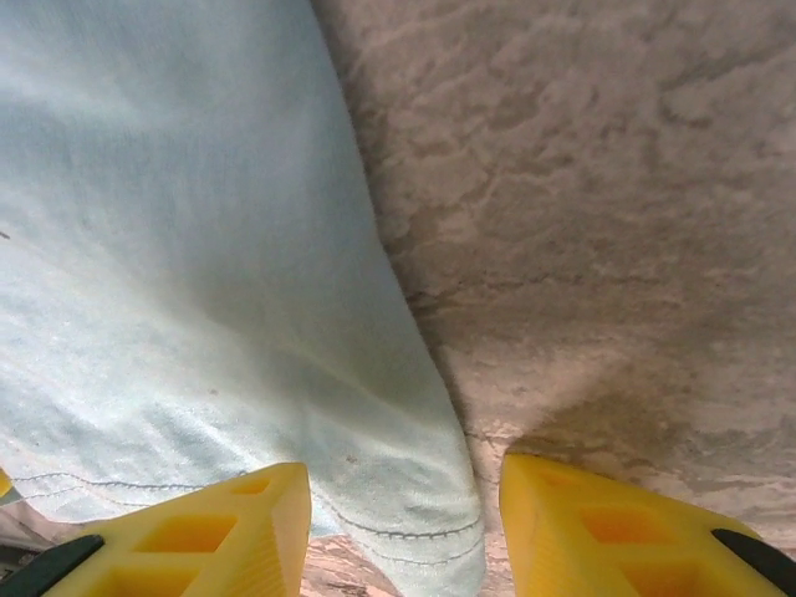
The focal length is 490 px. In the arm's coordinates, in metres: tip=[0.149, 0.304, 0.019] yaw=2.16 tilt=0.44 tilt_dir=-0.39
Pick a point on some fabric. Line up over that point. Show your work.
Fabric: at (208, 326)
Where the gripper would land: (409, 471)
Offset right in the picture ≈ -0.039 m
Offset up in the picture ≈ 0.028 m
Picture right, in the arm's axes = (cos(yaw), sin(yaw)) = (cos(2.16), sin(2.16)) = (-0.556, 0.831)
Picture up, in the arm's axes = (-sin(yaw), cos(yaw)) = (-0.831, -0.556)
Move = offset right × picture right + offset up × picture up = -0.039 × (-0.556, 0.831) + 0.028 × (-0.831, -0.556) = (-0.002, -0.048) m
Target = tip + move = (0.149, 0.304) + (-0.002, -0.048) = (0.147, 0.256) m
Length of the move = √((-0.002)² + (-0.048)²) = 0.048 m
Lined up to begin with (within 0.02 m)? 0.048 ≥ 0.02, so no
